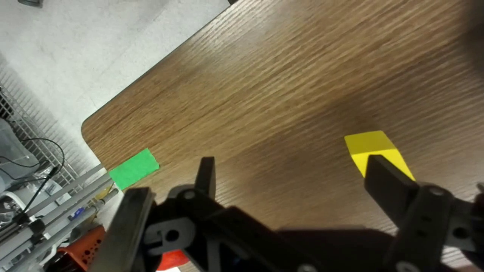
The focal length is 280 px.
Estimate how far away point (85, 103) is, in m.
1.122
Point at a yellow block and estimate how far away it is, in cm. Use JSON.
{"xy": [367, 144], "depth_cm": 19.7}
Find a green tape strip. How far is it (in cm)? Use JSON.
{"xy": [141, 164], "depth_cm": 28.0}
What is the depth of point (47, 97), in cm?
116.2
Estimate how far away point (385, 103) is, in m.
0.209
